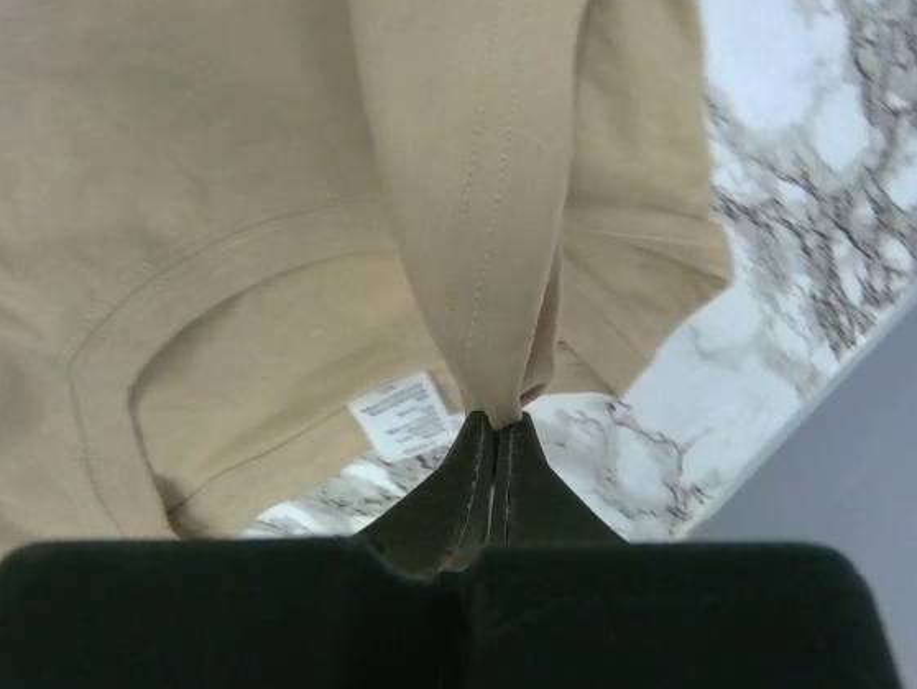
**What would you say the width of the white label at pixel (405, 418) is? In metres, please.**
0.032 m

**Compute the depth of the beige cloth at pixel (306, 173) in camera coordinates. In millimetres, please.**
202 mm

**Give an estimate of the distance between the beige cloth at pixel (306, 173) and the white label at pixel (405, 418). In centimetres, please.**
9.9 cm

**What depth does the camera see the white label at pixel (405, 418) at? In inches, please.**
9.9 in

